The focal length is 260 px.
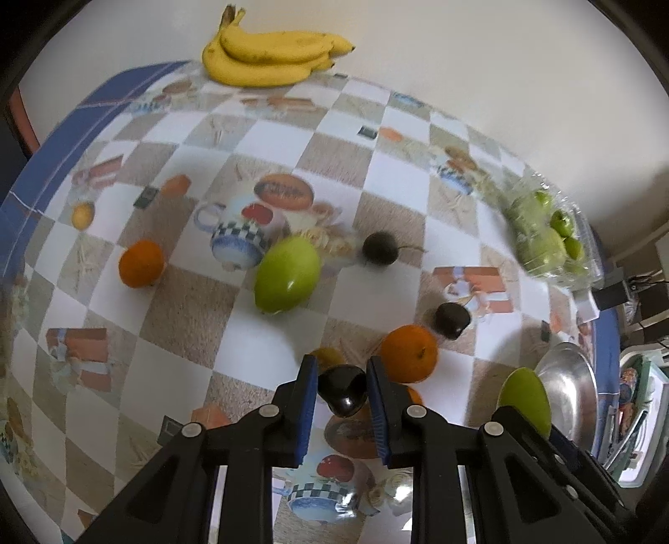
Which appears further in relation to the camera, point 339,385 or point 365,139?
point 365,139

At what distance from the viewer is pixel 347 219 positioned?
8.30 inches

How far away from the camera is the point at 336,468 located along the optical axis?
149 millimetres

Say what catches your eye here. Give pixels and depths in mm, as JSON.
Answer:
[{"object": "small dark glossy fruit", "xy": [342, 389], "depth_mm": 114}, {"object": "small orange", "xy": [140, 264], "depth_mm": 134}, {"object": "larger orange", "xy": [409, 354], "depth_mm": 154}]

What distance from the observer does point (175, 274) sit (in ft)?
0.546

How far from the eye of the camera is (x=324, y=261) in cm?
19.5

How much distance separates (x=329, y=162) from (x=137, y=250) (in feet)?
0.608

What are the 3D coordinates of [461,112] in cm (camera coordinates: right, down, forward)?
(20.5, -30.4, 31.3)

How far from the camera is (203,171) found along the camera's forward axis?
0.642ft

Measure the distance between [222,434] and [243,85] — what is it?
0.384m

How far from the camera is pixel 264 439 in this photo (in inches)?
2.63

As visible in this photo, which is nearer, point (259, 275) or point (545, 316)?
point (259, 275)

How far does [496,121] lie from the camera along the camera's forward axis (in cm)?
30.2

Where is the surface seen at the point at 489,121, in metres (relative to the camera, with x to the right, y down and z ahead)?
(0.256, -0.295, 0.307)

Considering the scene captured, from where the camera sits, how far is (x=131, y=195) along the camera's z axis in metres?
0.173

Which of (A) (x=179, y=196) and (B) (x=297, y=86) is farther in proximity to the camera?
(B) (x=297, y=86)

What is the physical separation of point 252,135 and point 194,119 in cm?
8.8

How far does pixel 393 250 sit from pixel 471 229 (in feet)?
0.387
